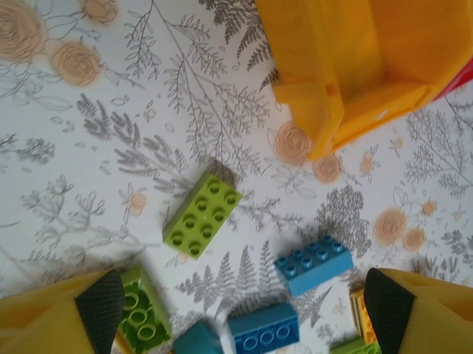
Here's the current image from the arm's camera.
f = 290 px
1. sideways + vertical offset from gripper axis to the orange bin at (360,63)
Report lengths in centimetres. No need to be exact.
Right 10 centimeters; up 5 centimeters.
2. Report the depth value at the orange bin. Report lengths in centimetres. No need to be exact.
25 centimeters.
3. camera to the small blue brick at (311,265) distance pls
Report lengths in centimetres. No need to be exact.
25 centimeters.
4. What's the sideways correction so the jaws line up with the small blue brick at (311,265), in centimetres? No need to be exact.
Right 6 centimeters.
5. Is the green brick at (208,206) beyond where the jaws end up after a 5 centimeters advance along their pointing direction?
Yes.
